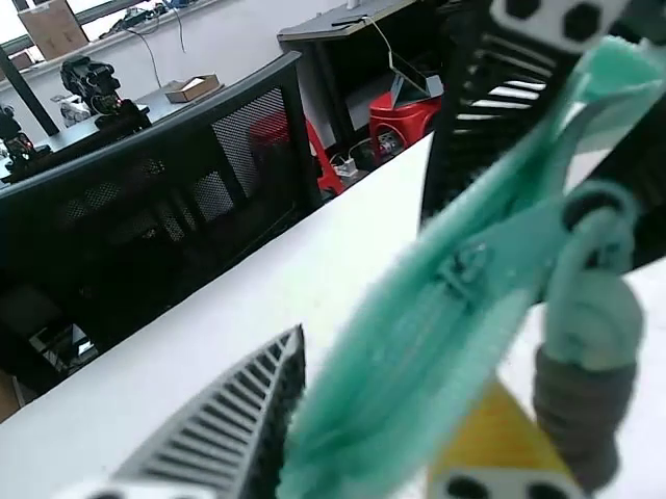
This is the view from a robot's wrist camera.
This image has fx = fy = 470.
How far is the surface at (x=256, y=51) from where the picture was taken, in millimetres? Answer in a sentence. As far as I can tell, the surface at (x=256, y=51) is 2037 millimetres from the camera.
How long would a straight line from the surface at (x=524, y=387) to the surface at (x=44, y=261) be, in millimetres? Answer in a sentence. The distance of the surface at (x=524, y=387) from the surface at (x=44, y=261) is about 561 millimetres.
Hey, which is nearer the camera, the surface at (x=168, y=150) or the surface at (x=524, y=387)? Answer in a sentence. Comparing how far the surface at (x=168, y=150) and the surface at (x=524, y=387) are from the camera, the nearer is the surface at (x=524, y=387).
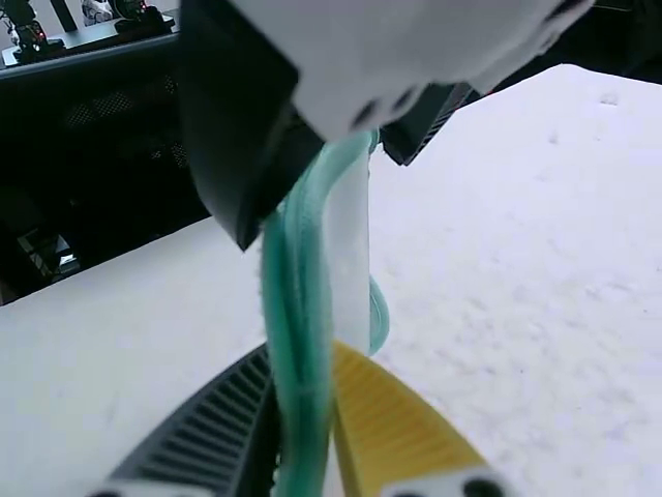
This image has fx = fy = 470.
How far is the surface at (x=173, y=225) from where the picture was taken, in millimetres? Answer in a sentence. As far as I can tell, the surface at (x=173, y=225) is 675 millimetres from the camera.
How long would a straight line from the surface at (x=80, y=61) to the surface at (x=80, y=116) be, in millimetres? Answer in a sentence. The distance of the surface at (x=80, y=61) from the surface at (x=80, y=116) is about 69 millimetres.
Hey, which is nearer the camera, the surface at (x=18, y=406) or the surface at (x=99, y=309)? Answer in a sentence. Comparing how far the surface at (x=18, y=406) and the surface at (x=99, y=309) are from the camera, the nearer is the surface at (x=18, y=406).
